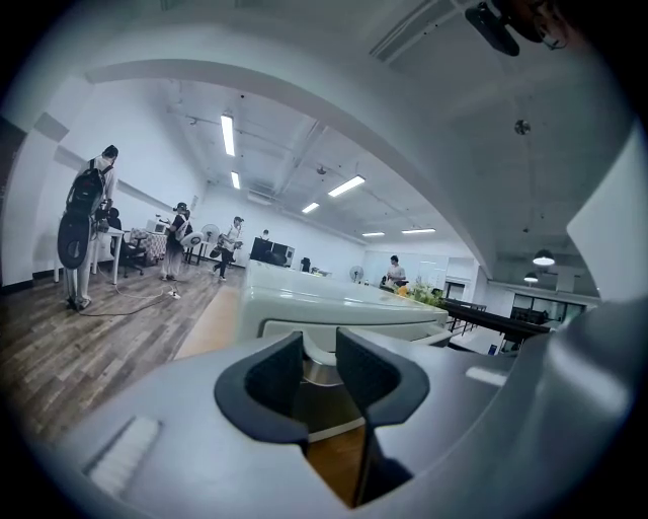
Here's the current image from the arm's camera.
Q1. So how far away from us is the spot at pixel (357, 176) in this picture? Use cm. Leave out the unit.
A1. 270.8

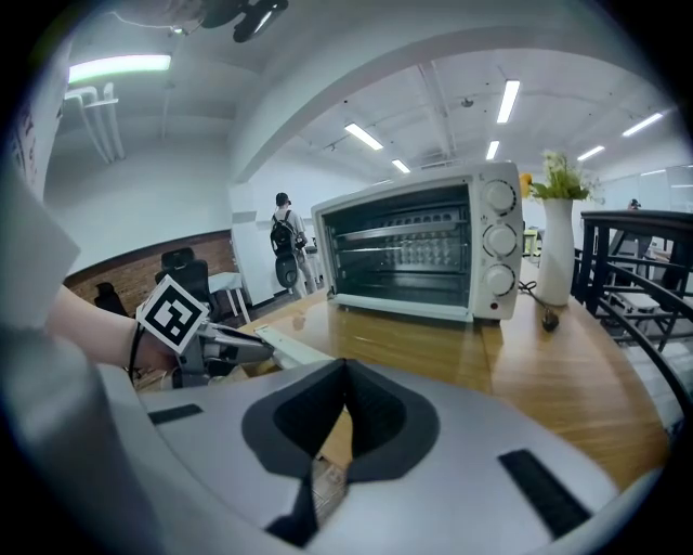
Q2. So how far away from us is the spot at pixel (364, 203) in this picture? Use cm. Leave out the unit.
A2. 31.1

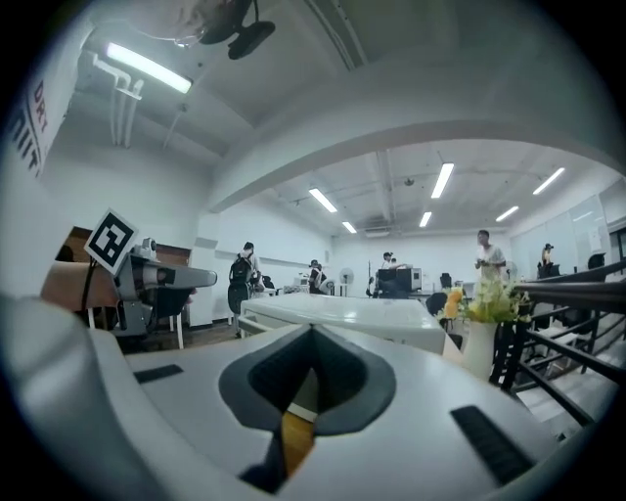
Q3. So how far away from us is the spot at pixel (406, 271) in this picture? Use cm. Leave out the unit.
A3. 271.4

